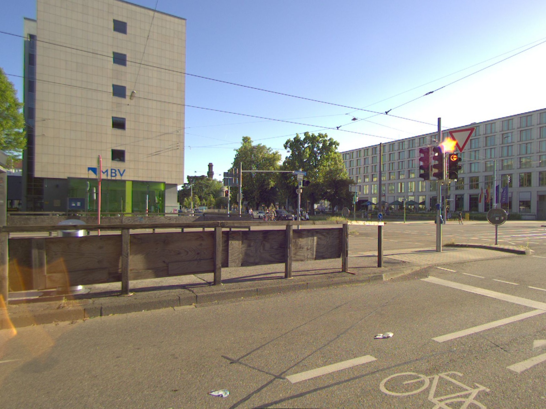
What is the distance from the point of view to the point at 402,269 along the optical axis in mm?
7606

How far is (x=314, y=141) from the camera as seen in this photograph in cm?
6575

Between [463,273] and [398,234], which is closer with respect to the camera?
[463,273]

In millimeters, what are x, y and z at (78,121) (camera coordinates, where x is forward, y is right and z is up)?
(34818, -19541, 8025)

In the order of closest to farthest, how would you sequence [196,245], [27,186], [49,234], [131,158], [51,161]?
[49,234] → [196,245] → [51,161] → [131,158] → [27,186]

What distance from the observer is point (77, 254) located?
4.88 metres

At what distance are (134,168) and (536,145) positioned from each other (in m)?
79.8

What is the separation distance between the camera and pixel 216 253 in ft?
18.7

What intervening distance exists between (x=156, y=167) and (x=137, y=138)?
3489 mm

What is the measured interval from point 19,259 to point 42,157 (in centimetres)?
3483

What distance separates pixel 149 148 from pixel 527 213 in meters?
75.4

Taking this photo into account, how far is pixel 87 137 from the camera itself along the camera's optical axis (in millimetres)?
35153

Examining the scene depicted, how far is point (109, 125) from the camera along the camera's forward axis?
36.1 m

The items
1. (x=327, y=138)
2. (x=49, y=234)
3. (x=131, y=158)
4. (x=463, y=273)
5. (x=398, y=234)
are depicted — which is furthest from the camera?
(x=327, y=138)

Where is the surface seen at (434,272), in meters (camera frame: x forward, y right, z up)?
(7.54, 3.71, -1.51)

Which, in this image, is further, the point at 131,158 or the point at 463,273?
the point at 131,158

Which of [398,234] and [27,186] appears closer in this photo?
[398,234]

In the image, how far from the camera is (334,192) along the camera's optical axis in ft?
198

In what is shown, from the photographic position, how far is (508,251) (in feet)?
35.9

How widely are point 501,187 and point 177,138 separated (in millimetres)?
67842

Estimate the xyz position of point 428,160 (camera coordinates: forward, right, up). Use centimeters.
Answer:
(1111, 522, 144)

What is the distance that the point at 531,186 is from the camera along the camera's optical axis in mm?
71028

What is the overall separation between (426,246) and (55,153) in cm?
3520
